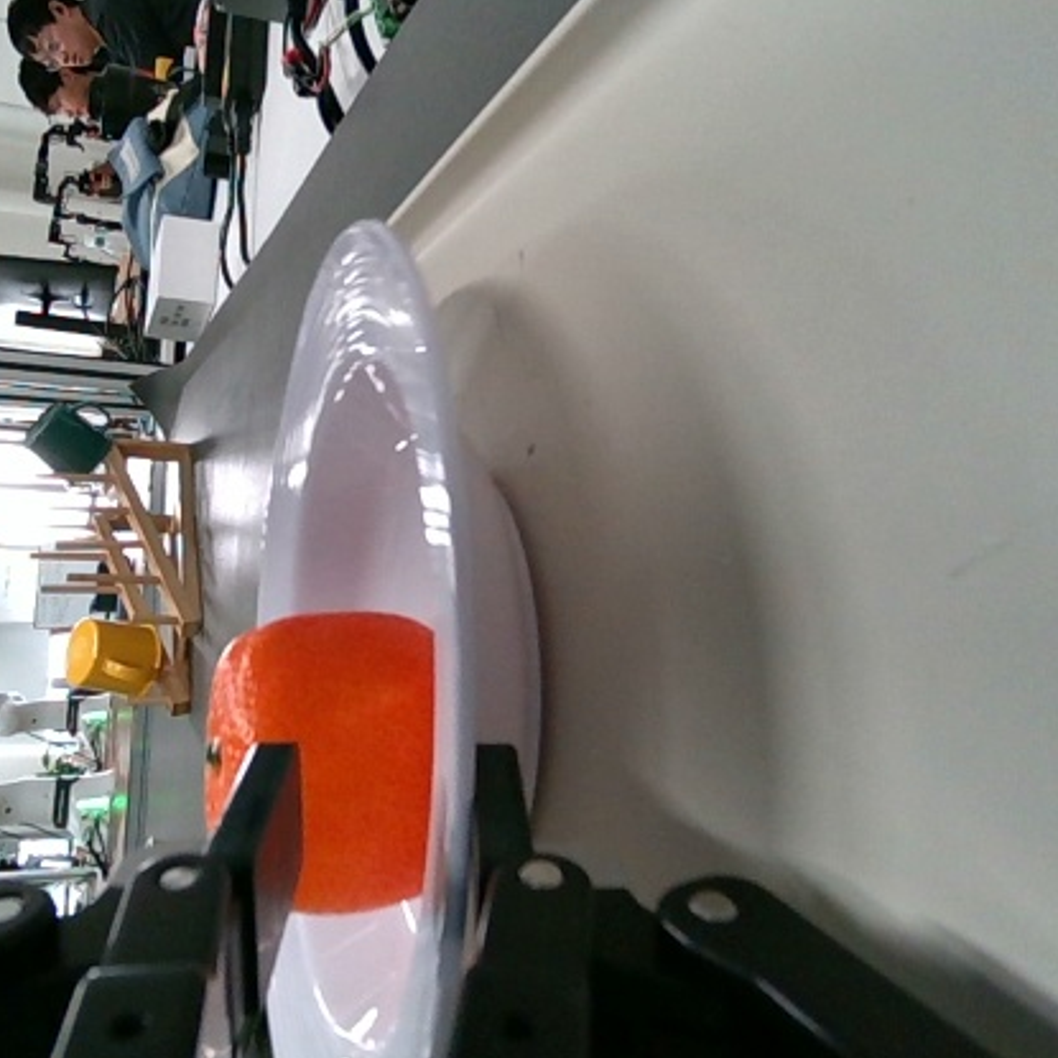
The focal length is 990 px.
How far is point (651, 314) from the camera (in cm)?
17.8
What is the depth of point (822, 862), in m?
0.126
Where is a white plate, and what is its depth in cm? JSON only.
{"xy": [391, 521], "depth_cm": 30.1}
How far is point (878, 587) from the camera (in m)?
0.121
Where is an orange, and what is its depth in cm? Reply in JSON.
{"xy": [332, 687], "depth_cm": 20.3}
